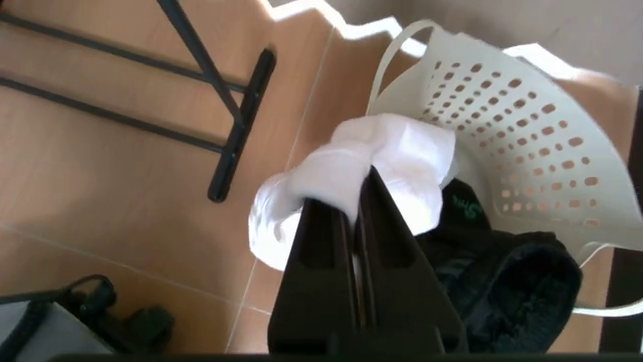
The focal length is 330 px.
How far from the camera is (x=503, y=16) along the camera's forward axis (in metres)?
0.723

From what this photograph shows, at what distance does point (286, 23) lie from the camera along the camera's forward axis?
88.7cm

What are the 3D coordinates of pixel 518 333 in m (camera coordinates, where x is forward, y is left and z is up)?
(0.410, -0.254, -0.192)

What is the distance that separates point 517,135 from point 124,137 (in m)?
0.910

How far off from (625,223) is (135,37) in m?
1.121

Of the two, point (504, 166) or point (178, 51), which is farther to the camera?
point (178, 51)

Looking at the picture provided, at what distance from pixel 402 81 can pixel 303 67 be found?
38.3cm

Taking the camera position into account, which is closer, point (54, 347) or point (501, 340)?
point (501, 340)

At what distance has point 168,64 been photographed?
83.8 centimetres

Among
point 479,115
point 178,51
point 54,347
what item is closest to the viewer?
point 54,347

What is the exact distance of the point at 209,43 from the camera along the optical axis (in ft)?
2.849

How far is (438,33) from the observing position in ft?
1.589

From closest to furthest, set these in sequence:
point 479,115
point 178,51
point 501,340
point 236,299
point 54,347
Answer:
point 501,340 → point 54,347 → point 479,115 → point 236,299 → point 178,51

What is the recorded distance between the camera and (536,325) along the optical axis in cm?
40.3

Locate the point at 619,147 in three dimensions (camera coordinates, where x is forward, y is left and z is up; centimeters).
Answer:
(83.1, -77.4, 9.0)

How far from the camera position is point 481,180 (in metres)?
0.765

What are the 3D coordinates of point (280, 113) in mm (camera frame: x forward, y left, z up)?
(842, 100, 178)

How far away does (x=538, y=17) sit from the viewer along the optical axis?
0.702 meters

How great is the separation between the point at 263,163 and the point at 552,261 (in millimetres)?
614

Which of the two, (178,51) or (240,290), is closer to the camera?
(240,290)

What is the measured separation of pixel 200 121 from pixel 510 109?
704 millimetres

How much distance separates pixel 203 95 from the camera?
84.6 centimetres

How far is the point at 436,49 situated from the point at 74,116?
87.6 centimetres
